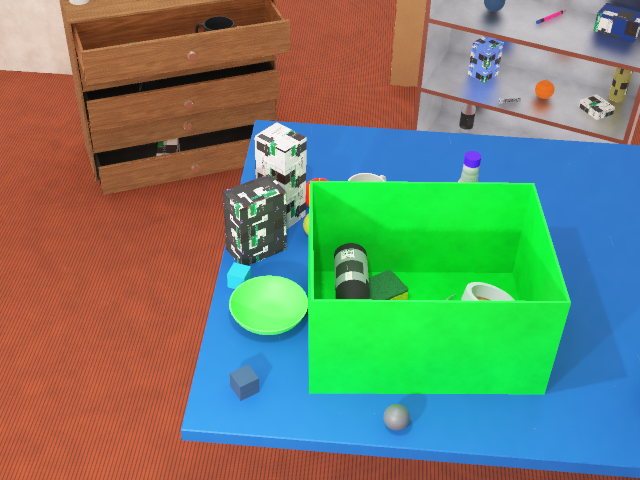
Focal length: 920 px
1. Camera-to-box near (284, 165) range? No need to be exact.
1.8 m
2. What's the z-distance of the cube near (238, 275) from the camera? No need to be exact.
1.7 m
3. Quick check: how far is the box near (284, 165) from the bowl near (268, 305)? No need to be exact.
0.3 m
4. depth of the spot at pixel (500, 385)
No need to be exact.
1.5 m
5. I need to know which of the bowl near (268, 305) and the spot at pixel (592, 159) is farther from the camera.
the spot at pixel (592, 159)
